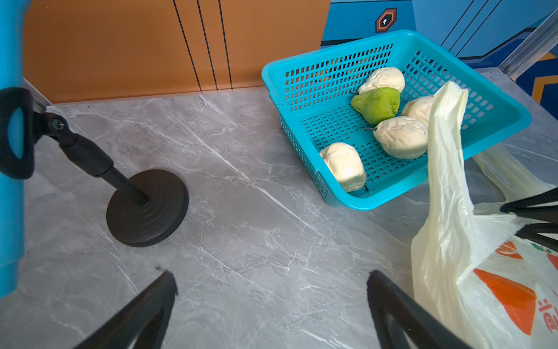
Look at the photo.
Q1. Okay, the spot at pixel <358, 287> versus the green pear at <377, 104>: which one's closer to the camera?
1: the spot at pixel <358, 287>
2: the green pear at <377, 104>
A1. 1

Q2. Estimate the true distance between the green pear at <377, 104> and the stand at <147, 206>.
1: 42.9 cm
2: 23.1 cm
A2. 1

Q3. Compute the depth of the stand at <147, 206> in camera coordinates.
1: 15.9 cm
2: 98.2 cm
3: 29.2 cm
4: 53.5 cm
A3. 3

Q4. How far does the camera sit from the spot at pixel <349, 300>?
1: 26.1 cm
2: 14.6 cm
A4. 1

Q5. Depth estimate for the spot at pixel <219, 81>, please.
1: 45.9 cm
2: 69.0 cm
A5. 1

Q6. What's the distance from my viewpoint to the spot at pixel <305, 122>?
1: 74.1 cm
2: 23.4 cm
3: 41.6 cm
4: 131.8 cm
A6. 3

